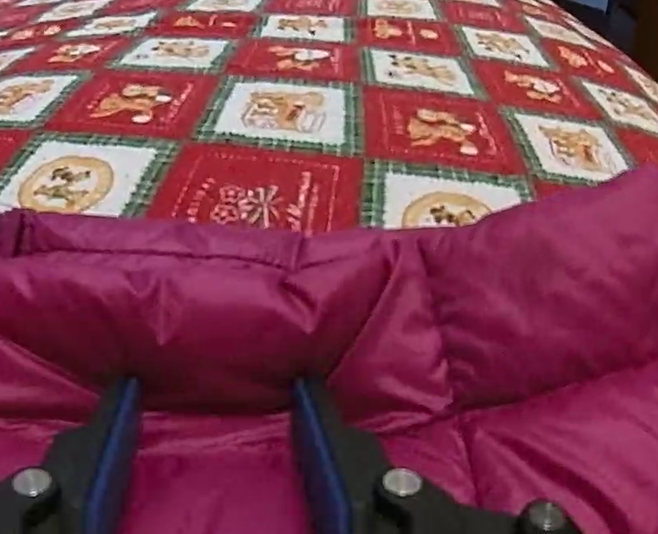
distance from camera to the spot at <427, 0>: 0.531 meters
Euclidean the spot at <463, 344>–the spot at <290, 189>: 0.145 meters
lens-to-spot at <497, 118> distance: 0.316 meters
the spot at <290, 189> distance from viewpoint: 0.239 meters
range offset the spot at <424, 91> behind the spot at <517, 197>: 0.084 meters
